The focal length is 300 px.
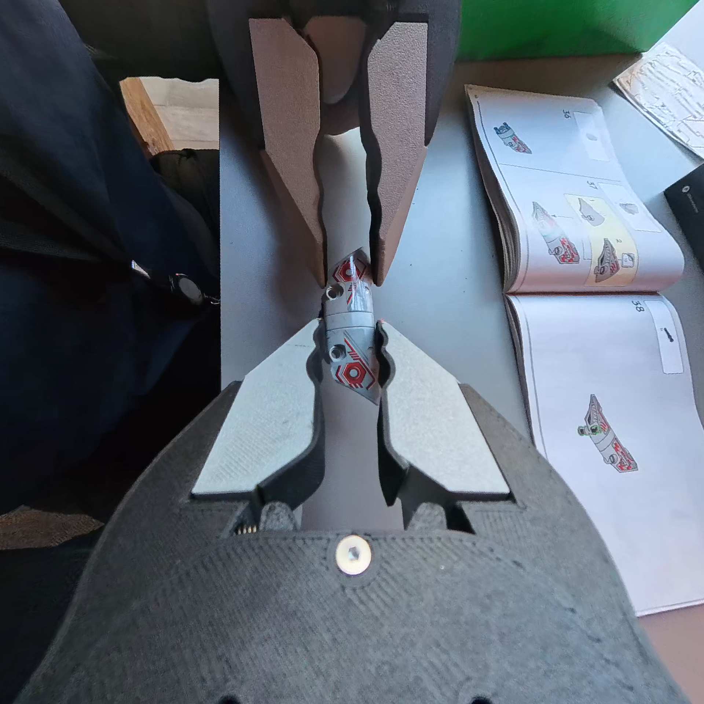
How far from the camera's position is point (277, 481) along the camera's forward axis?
0.07 metres

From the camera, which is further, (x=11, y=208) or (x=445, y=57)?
(x=11, y=208)

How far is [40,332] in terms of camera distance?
0.16m

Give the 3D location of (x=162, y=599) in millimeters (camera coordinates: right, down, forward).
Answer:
(-28, 37, 44)

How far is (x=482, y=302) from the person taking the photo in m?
0.20

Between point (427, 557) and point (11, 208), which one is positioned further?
point (11, 208)

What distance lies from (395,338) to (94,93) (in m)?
0.25

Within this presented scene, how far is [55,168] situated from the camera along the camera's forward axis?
0.531 feet

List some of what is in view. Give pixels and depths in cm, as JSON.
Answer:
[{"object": "green box", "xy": [552, 26], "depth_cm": 24.5}, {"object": "printed sheet", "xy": [663, 103], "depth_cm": 28.2}, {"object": "black card", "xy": [689, 213], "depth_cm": 23.9}, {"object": "open instruction booklet", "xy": [594, 343], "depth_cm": 20.0}]

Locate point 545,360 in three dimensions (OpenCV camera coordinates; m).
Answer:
(0.126, 0.005, 0.193)

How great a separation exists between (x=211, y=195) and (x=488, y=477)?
17.72 inches

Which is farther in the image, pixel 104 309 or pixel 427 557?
pixel 104 309

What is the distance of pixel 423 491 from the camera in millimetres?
67

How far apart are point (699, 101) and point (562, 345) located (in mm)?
329

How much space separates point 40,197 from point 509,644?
25.0cm

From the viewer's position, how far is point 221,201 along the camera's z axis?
197 mm

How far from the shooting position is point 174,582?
0.152 feet

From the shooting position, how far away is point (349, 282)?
14.9 centimetres
